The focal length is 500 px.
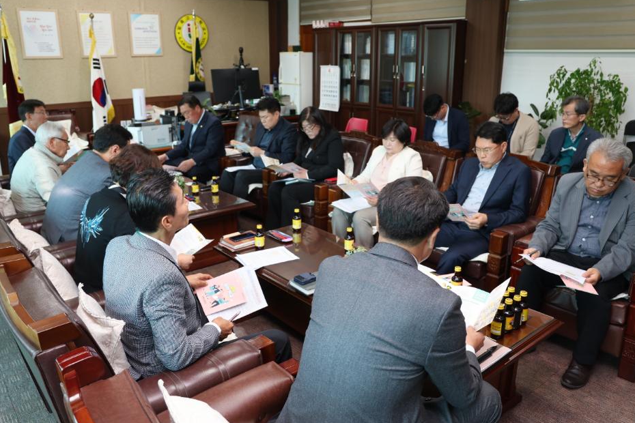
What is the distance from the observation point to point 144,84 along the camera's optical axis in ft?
23.2

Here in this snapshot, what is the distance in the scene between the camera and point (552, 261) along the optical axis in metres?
2.51

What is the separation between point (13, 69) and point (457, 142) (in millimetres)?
5138

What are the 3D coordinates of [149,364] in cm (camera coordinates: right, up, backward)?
(-56, -51, -167)

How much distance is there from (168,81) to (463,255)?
5.69 meters

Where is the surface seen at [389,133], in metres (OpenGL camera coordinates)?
(0.53, 0.57, -3.67)

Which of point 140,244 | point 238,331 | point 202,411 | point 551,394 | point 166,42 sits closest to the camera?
point 202,411

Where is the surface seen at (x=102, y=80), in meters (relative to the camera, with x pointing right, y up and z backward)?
(-2.76, 1.69, -6.39)

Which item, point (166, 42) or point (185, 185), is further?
point (166, 42)

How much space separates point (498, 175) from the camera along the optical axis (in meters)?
3.15

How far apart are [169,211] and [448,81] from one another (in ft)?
15.5

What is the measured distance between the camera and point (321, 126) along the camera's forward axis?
4.34 metres

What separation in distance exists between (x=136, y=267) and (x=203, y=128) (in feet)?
11.5

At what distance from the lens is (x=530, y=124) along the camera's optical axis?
4.32 metres

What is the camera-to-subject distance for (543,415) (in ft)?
7.29

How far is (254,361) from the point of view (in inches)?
67.6

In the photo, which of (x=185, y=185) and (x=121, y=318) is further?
(x=185, y=185)

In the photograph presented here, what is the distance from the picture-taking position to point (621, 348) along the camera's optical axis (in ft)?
8.08

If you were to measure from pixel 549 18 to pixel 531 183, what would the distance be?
2.63 meters

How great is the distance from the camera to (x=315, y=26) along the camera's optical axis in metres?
7.25

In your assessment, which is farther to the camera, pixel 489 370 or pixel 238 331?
pixel 238 331

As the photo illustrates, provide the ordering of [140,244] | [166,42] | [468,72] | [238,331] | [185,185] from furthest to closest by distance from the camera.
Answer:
1. [166,42]
2. [468,72]
3. [185,185]
4. [238,331]
5. [140,244]

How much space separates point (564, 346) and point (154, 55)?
6375 millimetres
